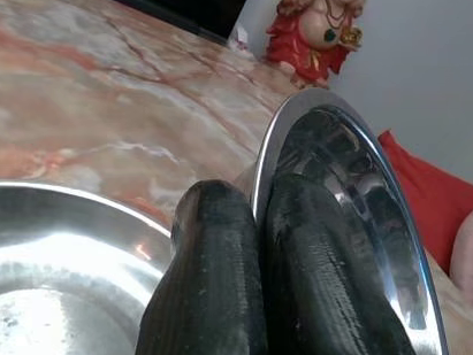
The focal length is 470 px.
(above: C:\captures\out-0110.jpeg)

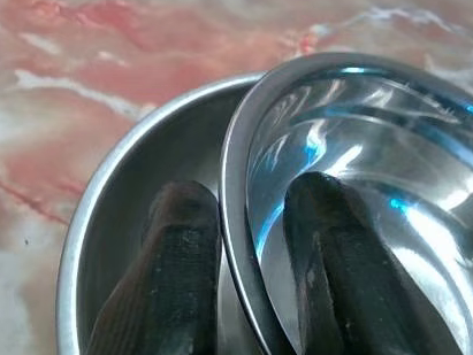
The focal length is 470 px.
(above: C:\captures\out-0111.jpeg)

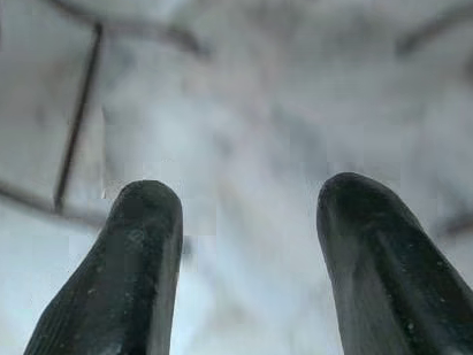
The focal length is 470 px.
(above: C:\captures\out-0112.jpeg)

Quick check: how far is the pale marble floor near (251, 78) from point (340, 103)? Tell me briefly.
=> Somewhere around 18.4 cm.
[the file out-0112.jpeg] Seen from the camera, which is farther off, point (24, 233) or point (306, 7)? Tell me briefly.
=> Probably point (306, 7).
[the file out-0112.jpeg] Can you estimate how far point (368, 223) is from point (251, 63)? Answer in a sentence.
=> I get 91.5 cm.
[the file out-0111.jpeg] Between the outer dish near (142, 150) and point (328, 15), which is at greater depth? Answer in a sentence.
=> Point (328, 15) is more distant.
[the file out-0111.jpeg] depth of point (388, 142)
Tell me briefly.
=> Roughly 16.2 cm.
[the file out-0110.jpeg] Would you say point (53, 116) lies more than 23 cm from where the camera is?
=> yes
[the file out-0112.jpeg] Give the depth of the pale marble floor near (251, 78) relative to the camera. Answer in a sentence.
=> I'd estimate 94.2 cm.
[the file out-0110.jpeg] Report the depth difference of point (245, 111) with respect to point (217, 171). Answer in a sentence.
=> It's 18.7 cm farther away.
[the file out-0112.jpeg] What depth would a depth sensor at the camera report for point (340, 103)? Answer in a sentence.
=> It's 88.6 cm away.
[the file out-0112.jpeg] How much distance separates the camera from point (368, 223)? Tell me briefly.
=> Somewhere near 7.9 cm.
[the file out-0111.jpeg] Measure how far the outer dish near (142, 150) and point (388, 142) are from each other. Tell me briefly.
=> Estimated: 8.6 cm.
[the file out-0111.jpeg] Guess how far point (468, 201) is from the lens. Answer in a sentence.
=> I'd say 16.6 cm.
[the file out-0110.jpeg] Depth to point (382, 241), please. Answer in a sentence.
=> The depth is 20.1 cm.
